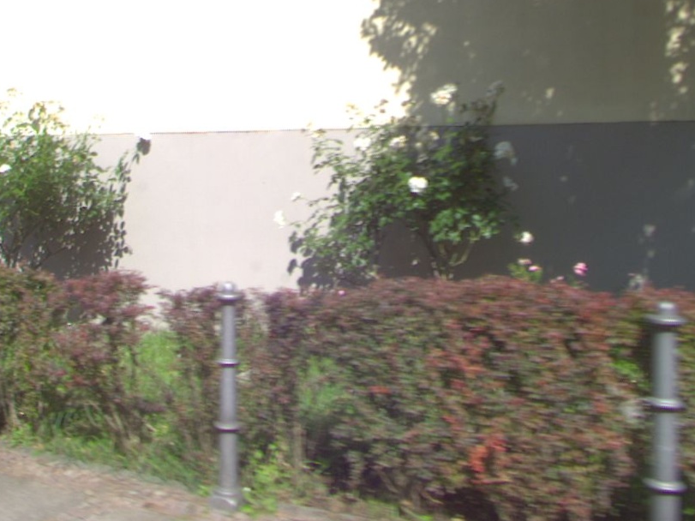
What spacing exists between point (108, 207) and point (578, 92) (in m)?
3.65

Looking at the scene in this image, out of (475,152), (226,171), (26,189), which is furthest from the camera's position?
(226,171)

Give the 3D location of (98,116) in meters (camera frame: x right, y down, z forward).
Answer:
(-2.07, -1.15, 6.74)

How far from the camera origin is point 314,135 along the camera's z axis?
5.51 meters

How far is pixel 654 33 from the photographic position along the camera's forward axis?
594cm

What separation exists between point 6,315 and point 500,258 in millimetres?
3510

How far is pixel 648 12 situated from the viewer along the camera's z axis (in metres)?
5.93

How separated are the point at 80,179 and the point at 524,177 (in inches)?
130

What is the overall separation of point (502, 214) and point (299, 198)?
1.61 metres

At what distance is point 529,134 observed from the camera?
614cm

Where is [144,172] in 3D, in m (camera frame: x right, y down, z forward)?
(-1.66, -0.69, 6.70)

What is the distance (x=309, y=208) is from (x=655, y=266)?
241cm

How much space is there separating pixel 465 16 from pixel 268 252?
225cm

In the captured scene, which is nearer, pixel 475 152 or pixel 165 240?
pixel 475 152

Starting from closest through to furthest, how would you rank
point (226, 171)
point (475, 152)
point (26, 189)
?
point (475, 152)
point (26, 189)
point (226, 171)

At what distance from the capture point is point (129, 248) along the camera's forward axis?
6.79 m

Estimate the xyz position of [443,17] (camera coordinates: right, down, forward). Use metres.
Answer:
(0.69, -1.70, 6.17)

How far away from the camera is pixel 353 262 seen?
19.0 feet

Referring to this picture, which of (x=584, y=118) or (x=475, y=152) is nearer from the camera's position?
(x=475, y=152)

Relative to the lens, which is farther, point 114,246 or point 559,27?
point 114,246

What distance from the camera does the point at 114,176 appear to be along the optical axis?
22.1ft

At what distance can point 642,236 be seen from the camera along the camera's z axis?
19.9 ft

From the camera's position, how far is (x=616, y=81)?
6.02 metres
